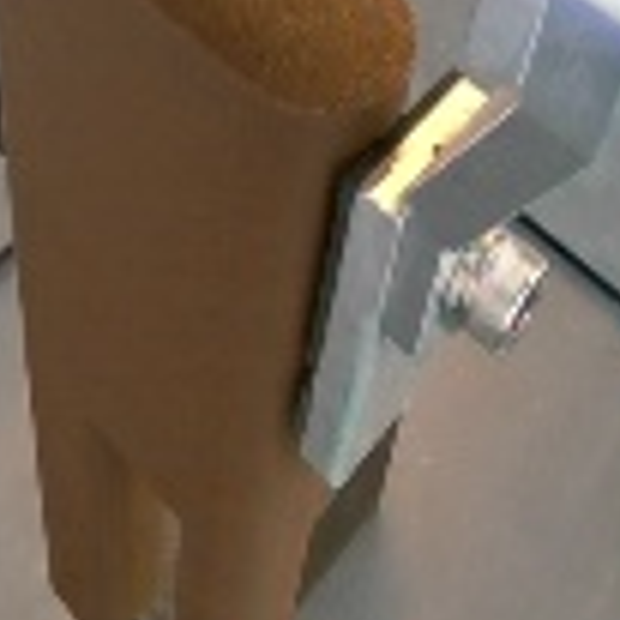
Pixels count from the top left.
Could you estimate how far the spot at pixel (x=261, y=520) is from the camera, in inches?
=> Approx. 6.5 inches
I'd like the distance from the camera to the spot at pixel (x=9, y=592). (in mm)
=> Approx. 424 millimetres
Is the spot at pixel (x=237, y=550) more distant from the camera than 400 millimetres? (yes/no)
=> No
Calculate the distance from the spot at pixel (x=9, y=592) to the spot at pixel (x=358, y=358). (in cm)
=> Approx. 34.2 centimetres
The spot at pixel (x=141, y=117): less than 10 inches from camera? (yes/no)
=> Yes
